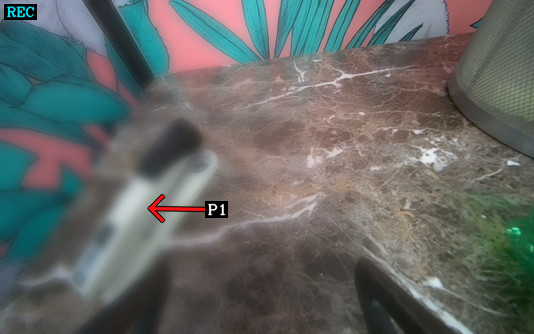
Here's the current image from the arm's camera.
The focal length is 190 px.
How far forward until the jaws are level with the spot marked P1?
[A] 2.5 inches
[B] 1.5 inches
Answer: A
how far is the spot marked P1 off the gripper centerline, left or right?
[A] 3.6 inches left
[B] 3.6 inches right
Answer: A
